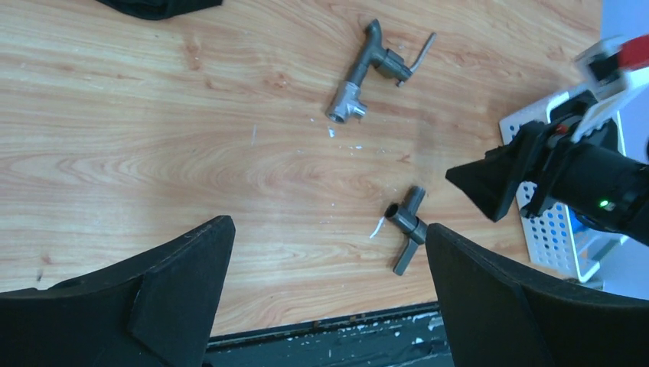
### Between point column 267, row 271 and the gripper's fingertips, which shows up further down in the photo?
point column 267, row 271

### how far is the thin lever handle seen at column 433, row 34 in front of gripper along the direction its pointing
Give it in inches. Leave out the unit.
15.0

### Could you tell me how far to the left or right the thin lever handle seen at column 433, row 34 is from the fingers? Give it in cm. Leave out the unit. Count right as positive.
13.9

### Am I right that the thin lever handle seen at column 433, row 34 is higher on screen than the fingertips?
yes

